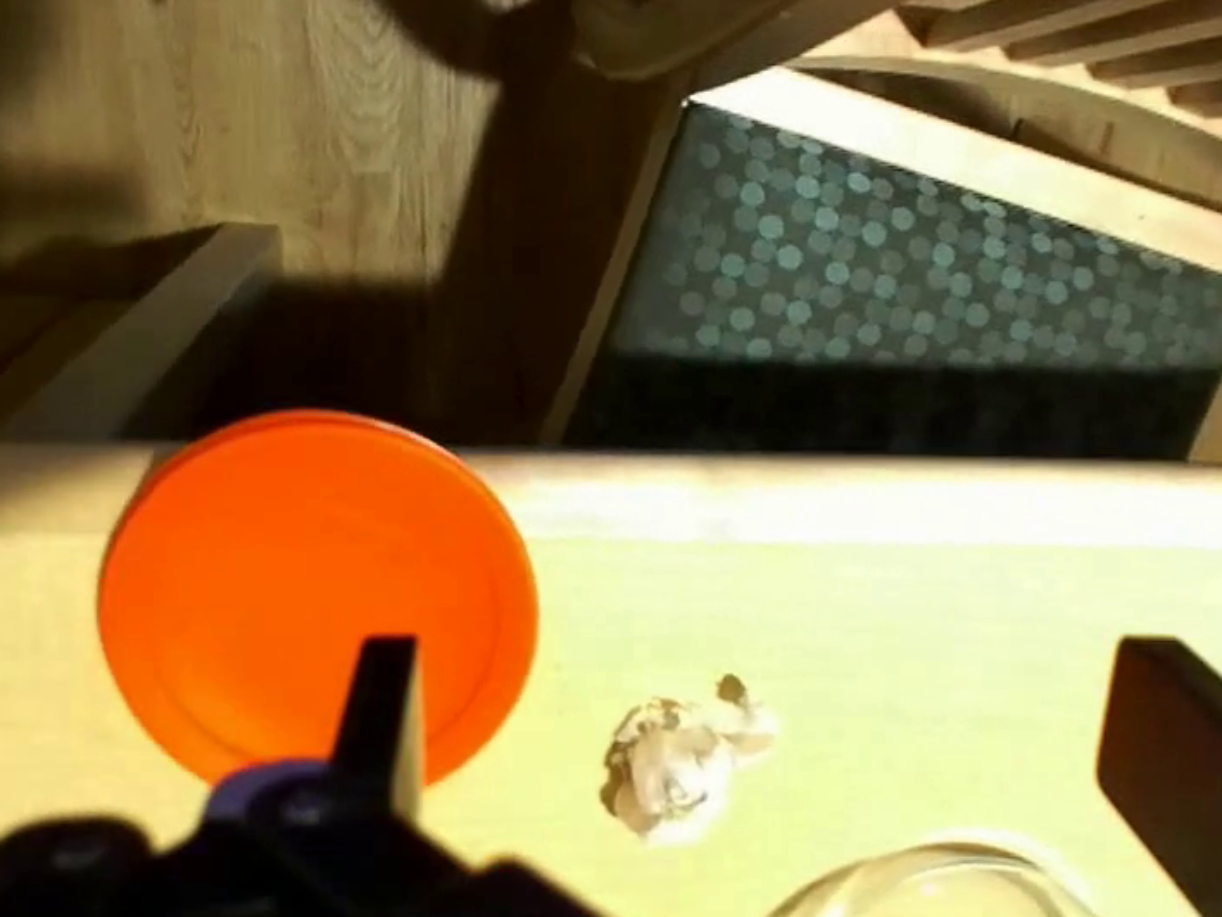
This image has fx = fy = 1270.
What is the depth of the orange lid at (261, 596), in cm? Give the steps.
Actual size: about 15.0 cm
Endpoints: (100, 596), (535, 596)
Apparent size = 535 - 100 = 435 px
Depth = focal length * actual size / apparent size = 1270 * 15.0 / 435 = 43.8 cm
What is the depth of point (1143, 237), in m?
0.78
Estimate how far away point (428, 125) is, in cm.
116.4
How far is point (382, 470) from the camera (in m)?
0.44
